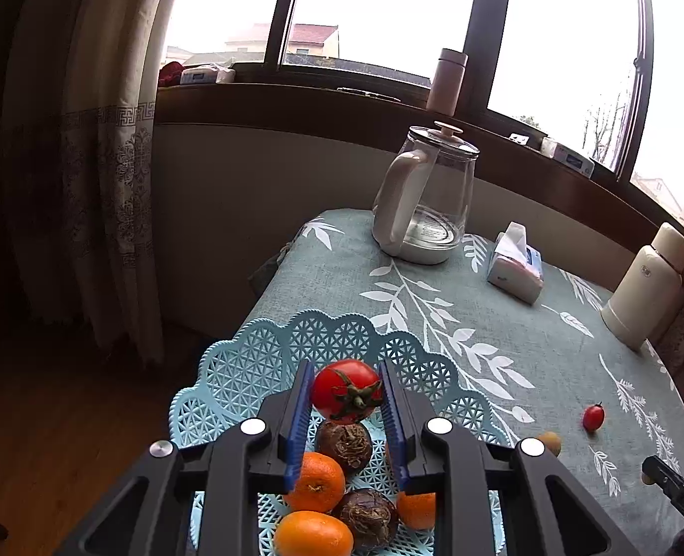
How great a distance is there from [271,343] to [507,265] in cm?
37.8

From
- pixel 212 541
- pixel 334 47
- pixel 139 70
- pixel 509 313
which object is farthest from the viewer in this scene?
pixel 334 47

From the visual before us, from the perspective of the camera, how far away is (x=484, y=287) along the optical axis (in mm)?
428

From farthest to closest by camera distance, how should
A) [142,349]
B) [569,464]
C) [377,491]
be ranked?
[142,349]
[569,464]
[377,491]

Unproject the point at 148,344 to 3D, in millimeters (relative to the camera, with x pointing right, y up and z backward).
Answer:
(-663, -220, -880)

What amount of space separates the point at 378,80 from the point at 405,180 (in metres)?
0.496

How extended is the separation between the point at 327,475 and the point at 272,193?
27.28 inches

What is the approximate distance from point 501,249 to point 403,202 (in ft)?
0.622

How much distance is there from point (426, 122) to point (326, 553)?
2.309 ft

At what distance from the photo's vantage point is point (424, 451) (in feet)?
0.223

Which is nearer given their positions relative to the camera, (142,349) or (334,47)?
(334,47)

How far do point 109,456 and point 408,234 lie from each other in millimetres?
1050

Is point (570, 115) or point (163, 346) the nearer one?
point (570, 115)

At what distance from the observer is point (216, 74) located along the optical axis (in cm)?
60.6

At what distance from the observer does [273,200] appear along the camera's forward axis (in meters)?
0.743

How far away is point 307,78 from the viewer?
2.234 ft

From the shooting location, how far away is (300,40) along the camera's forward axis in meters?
0.659

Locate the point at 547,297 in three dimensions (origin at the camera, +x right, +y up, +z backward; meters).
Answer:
(0.362, -0.030, -0.454)

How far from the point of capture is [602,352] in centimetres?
34.6

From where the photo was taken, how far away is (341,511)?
0.140 metres

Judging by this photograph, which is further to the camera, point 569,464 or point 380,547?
point 569,464

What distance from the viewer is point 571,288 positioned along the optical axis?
1.649 feet

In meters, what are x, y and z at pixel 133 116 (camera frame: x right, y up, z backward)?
(-0.516, 0.408, -0.553)
